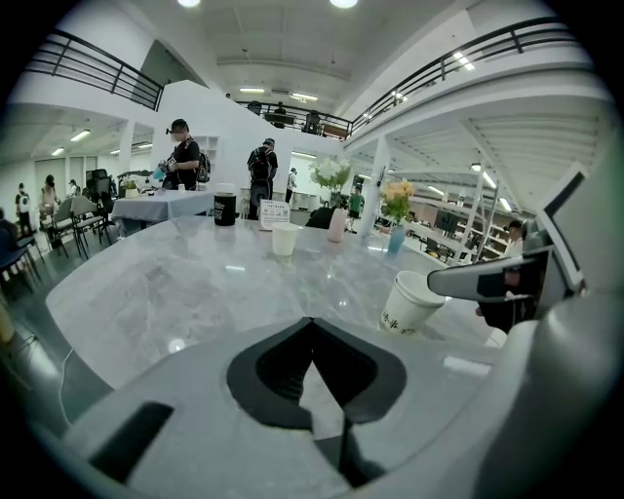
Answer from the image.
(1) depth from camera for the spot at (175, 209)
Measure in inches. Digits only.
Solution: 32.8
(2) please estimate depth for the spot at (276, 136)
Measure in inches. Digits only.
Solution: 118.4
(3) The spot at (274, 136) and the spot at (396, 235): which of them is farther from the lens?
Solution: spot at (274, 136)
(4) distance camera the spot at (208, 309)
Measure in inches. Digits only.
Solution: 7.0
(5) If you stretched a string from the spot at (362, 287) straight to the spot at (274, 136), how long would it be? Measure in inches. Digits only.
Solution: 154.5
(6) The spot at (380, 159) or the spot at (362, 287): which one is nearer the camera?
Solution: spot at (362, 287)
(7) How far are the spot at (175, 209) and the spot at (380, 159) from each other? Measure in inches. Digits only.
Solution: 134.3
